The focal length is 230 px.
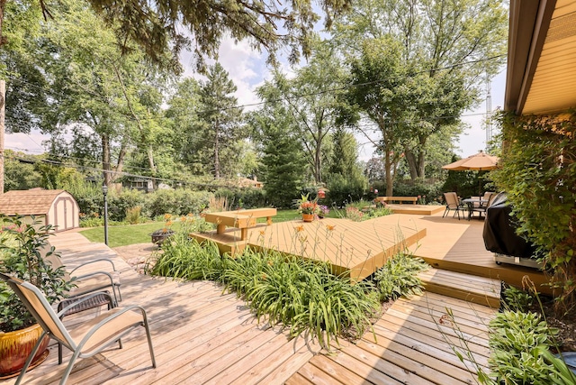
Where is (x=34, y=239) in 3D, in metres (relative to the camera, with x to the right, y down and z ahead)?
(-2.18, 0.40, 2.02)

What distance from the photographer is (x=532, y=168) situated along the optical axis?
7.59ft

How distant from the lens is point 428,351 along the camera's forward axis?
2.04m

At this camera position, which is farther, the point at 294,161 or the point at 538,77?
the point at 294,161

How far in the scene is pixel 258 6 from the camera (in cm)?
389

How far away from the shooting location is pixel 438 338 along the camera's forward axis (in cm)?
221

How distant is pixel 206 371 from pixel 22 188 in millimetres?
20308

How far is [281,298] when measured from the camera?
2727 millimetres

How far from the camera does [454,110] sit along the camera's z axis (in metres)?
11.2

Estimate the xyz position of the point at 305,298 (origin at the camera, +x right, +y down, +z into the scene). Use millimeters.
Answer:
(198, 1198, 2643)

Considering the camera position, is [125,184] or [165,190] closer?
[165,190]

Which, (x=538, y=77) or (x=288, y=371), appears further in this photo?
(x=538, y=77)

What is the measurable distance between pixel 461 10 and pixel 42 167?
83.7 feet

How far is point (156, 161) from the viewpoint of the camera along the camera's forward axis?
19172mm

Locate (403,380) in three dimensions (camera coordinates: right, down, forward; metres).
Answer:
(0.86, 1.39, 1.73)

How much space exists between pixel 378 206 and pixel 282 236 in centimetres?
692

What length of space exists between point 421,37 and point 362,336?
19520mm

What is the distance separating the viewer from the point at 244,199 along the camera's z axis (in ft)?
50.8

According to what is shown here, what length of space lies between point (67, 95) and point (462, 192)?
77.8 feet

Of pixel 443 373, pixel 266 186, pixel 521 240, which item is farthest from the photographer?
pixel 266 186

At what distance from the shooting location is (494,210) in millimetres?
3109

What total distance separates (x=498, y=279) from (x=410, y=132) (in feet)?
32.0

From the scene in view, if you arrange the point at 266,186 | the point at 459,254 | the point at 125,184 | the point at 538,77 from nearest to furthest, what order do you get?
the point at 538,77
the point at 459,254
the point at 266,186
the point at 125,184
